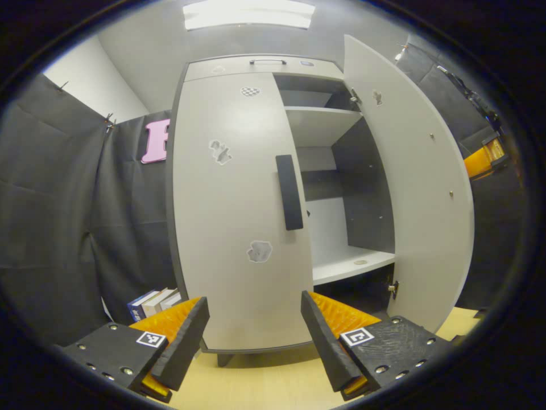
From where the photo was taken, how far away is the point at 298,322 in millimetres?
324

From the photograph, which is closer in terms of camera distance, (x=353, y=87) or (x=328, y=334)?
(x=328, y=334)

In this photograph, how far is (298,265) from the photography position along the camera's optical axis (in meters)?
0.34

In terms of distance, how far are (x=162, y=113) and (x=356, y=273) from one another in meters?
1.44

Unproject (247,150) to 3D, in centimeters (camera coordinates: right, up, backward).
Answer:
(-5.2, 13.0, -36.0)

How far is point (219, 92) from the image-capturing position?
1.224ft

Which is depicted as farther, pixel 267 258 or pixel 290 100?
pixel 290 100

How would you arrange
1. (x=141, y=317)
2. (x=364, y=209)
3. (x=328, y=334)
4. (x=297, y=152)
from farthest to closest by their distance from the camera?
(x=297, y=152) > (x=364, y=209) > (x=141, y=317) > (x=328, y=334)

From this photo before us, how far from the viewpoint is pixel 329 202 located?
2.208 ft

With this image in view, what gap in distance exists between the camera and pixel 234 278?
0.33m

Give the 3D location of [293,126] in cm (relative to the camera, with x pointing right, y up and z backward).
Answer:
(6.7, 27.1, -50.5)

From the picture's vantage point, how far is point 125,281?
0.67 m

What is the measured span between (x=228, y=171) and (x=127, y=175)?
860 mm

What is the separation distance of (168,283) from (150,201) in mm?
513

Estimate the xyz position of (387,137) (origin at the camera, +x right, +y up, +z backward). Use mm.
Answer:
(278, 181, -346)

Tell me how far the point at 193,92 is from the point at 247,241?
1.485ft

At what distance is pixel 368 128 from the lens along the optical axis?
16.65 inches

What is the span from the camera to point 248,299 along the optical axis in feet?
1.06

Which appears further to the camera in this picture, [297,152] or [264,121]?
[297,152]

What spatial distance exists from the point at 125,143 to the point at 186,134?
2.933 ft

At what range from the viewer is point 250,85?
1.276 ft

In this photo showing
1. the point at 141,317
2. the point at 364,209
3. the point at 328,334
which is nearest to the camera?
the point at 328,334

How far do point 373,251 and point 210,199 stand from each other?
0.50 meters
